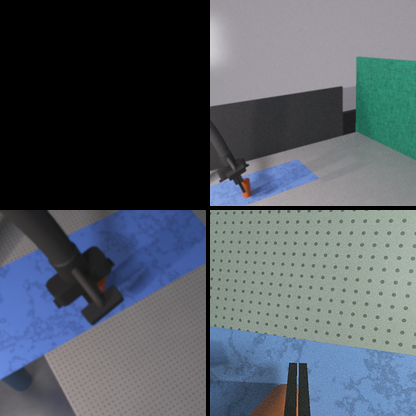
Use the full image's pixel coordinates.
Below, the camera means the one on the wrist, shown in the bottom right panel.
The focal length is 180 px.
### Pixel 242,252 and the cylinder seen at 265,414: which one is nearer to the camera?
Pretty sure it's the cylinder seen at 265,414.

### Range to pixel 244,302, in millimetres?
Estimated at 177 mm.

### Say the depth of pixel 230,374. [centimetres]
18.0 cm, roughly.

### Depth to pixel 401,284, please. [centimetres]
15.2 cm or so.

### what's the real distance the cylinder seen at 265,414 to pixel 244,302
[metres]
Around 0.106 m.

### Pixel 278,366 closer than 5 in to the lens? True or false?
false

